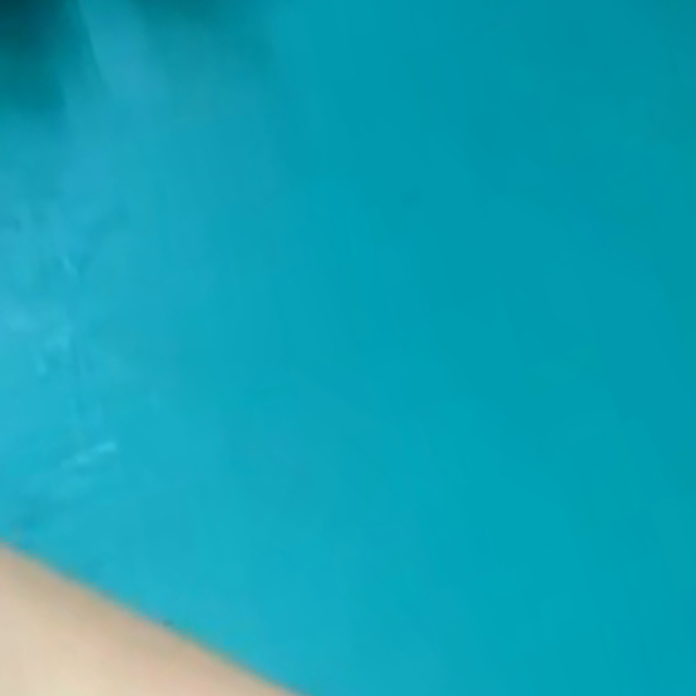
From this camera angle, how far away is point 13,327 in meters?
0.359

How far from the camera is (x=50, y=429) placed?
13.24 inches

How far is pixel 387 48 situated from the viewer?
20.28 inches

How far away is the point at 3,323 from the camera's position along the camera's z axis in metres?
0.362

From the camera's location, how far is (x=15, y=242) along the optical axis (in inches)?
14.68

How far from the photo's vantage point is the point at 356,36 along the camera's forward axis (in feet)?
1.663

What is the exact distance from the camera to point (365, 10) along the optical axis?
1.645ft

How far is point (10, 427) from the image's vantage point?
34.2cm
